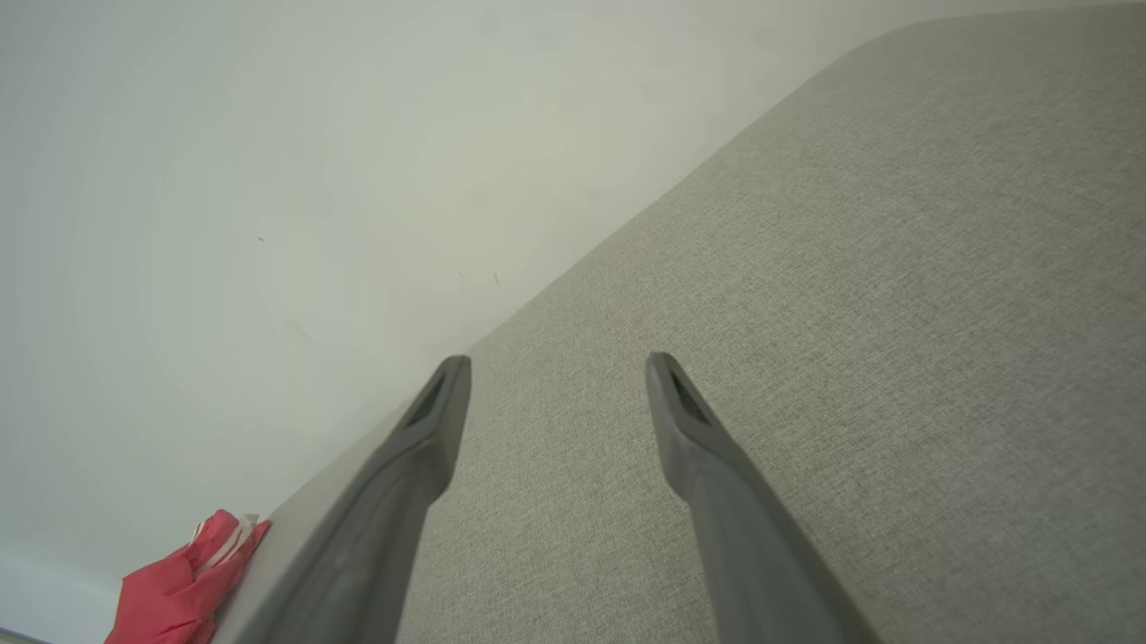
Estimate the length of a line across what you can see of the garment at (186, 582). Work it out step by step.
Real size: about 9.0 cm
Endpoints: (150, 563), (224, 602)
Size in pixels = sqrt((224 - 150)^2 + (602 - 563)^2) = 84 px
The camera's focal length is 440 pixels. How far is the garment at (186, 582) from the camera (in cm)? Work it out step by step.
Depth = focal length * real size / size in pixels = 440 * 9.0 / 84 = 47.1 cm
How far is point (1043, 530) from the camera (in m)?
0.122
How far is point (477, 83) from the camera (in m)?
0.517
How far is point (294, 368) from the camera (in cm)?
68.7
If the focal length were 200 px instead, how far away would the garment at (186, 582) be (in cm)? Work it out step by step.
Depth = focal length * real size / size in pixels = 200 * 9.0 / 84 = 21.4 cm
